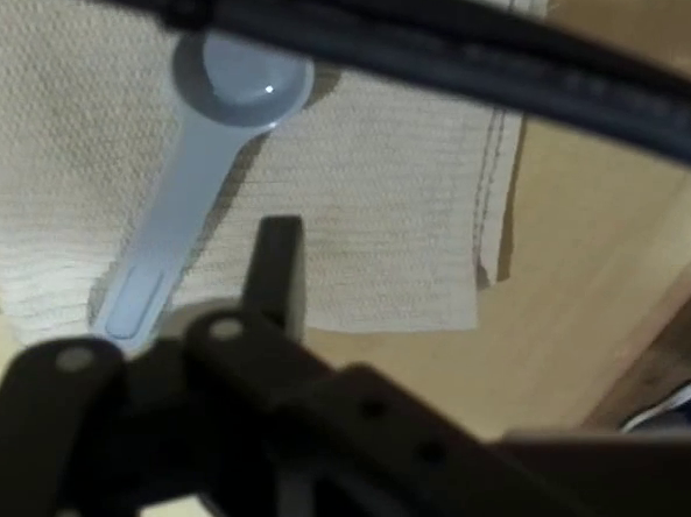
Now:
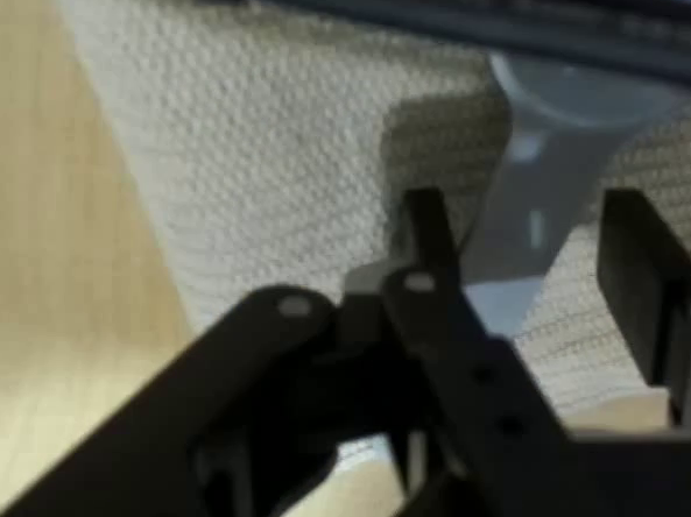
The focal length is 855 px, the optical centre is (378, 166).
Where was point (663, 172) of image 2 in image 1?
[291, 165]
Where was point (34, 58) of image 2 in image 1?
out of view
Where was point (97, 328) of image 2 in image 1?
out of view
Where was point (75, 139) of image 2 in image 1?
out of view
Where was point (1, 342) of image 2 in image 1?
out of view
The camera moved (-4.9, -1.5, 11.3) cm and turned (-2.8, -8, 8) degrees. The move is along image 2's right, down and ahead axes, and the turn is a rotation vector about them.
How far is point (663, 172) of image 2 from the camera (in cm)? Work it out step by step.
Match in image 1: (291, 165)
Lens distortion: small
With the camera's turn undone = (291, 165) rotated by (2.8, 8, -8) degrees = (408, 127)
Shift in x = 408 − 663 = -255 px
Pixels from centre = 408 − 378 = 30 px
Depth = (focal length × move right − pixels from centre × move ahead) ÷ shift = (855 × (-4.9) − 30 × 11.3) ÷ (-255) = (-4189.5 − 339) ÷ (-255) = -4528.5 ÷ (-255) = 17.8 cm
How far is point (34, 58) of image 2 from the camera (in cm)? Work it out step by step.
Match in image 1: out of view, so can't triangulate
Depth by eye ≈ 14.9 cm
